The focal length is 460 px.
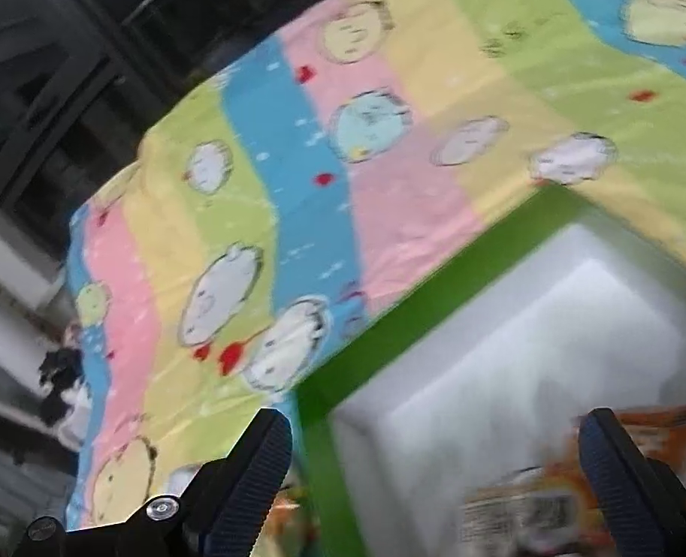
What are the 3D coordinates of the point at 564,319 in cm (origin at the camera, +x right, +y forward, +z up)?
(13.3, 25.6, -2.5)

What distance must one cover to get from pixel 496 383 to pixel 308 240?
0.33m

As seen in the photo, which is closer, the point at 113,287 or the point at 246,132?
the point at 246,132

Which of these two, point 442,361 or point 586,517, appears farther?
point 442,361

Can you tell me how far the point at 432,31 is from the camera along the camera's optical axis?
53.8cm

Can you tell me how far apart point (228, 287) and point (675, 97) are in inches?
22.14

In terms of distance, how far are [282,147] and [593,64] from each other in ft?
1.38

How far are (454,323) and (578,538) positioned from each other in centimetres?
15.8

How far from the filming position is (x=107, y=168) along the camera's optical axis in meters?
1.28

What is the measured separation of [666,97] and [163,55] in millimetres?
1277

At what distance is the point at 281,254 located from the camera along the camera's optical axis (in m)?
0.57

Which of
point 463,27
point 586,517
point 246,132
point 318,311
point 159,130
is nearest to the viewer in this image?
point 586,517

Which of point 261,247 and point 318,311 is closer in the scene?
point 318,311

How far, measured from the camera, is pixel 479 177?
1.334 ft

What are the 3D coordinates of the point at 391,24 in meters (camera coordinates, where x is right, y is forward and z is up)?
(0.052, 0.560, 0.345)

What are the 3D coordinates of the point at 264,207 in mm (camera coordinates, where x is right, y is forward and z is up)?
(-114, 651, 100)

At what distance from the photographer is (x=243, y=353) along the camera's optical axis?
1.593 feet

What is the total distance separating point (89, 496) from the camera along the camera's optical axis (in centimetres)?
51.6

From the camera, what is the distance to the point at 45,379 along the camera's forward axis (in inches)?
30.45

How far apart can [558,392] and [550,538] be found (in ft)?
0.34

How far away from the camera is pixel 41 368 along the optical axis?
0.78m

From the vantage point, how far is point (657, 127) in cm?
30.4

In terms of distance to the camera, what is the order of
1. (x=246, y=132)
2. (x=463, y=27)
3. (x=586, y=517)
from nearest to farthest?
(x=586, y=517) < (x=463, y=27) < (x=246, y=132)
